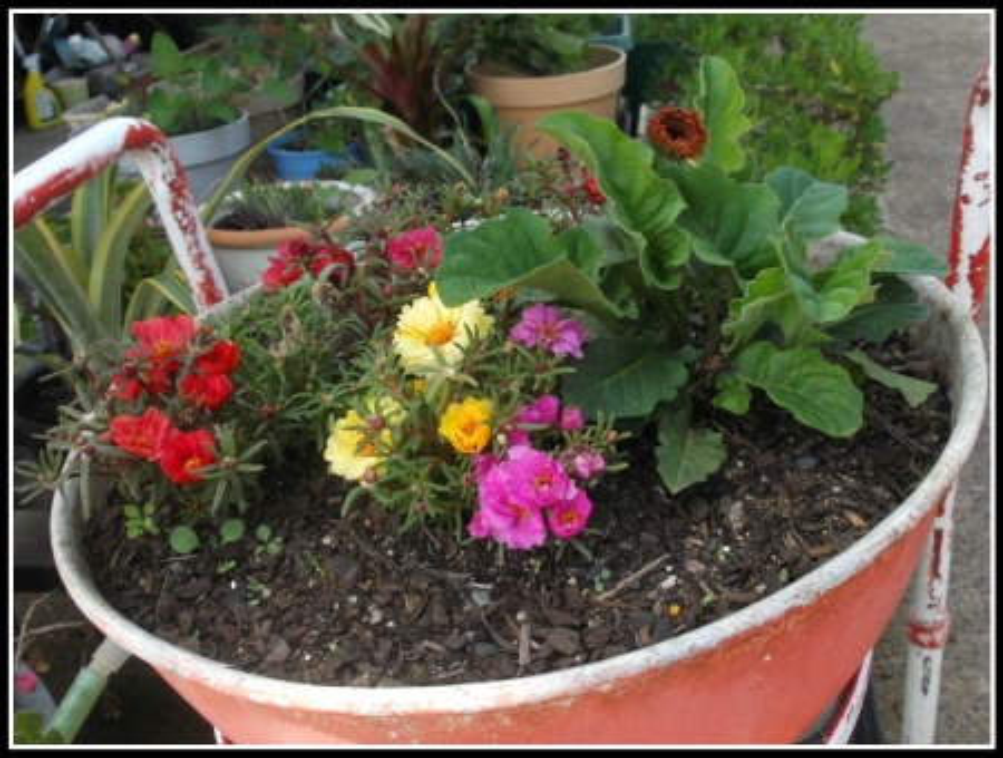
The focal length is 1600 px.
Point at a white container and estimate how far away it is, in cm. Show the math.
Position in the image: (203, 154)
Edge pixels: (121, 175), (250, 139)
Span in pixels = sqrt((250 - 121)^2 + (175 - 139)^2) = 134 px
Actual span ≈ 18.6 cm
Distance from the camera = focal length * actual span / span in pixels = 1600 * 18.6 / 134 = 222.1 cm
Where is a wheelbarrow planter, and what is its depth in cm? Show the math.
Position in the image: (591, 696)
Edge pixels: (90, 616), (899, 603)
Span in pixels = sqrt((899 - 90)^2 + (616 - 603)^2) = 809 px
Actual span ≈ 50.3 cm
Distance from the camera = focal length * actual span / span in pixels = 1600 * 50.3 / 809 = 99.5 cm
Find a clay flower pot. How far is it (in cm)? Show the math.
Position in the image: (268, 241)
Edge pixels: (219, 264), (373, 192)
Span in pixels = sqrt((373 - 219)^2 + (264 - 192)^2) = 170 px
Actual span ≈ 19.1 cm
Distance from the camera = focal length * actual span / span in pixels = 1600 * 19.1 / 170 = 179.8 cm
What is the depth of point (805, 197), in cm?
118.7
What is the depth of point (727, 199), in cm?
112.4
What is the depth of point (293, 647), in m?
1.064
